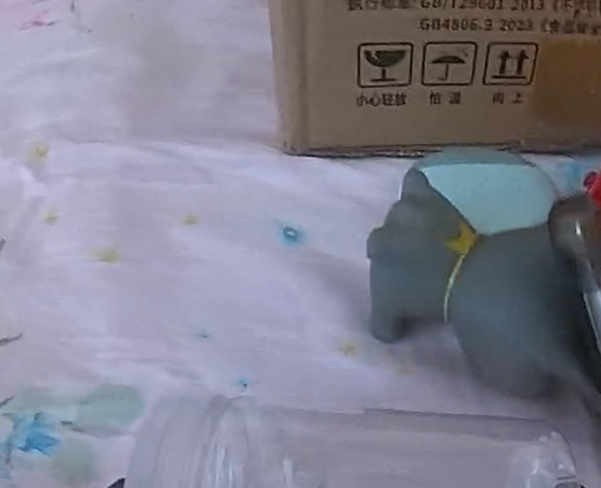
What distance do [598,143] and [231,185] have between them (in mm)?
155

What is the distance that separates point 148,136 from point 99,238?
60 mm

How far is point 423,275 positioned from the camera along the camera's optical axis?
18.8 centimetres

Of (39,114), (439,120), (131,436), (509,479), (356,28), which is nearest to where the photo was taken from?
(509,479)

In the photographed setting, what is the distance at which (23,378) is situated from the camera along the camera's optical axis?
0.654 ft

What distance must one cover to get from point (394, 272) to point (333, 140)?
0.095 meters

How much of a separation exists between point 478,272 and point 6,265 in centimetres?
16.3

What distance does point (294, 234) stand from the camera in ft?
0.802

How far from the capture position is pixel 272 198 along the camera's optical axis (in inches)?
10.15

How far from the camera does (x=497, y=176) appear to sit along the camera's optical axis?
0.234m

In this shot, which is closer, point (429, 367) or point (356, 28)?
point (429, 367)

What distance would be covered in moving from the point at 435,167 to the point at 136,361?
12.2cm

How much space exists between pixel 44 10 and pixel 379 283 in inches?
12.13

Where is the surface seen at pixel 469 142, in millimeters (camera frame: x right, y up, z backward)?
(68, 42, -275)

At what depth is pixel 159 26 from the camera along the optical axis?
1.179 ft

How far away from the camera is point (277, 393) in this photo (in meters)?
0.198

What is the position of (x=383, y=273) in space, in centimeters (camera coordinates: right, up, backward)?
(2.3, -0.8, -19.2)

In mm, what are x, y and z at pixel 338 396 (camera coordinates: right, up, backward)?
(11, -44, -197)

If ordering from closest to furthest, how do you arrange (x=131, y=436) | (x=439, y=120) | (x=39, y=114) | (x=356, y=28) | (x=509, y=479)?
(x=509, y=479) < (x=131, y=436) < (x=356, y=28) < (x=439, y=120) < (x=39, y=114)

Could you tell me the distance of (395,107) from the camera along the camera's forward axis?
261 mm

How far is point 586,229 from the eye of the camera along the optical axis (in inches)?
6.01

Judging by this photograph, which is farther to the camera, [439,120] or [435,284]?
[439,120]
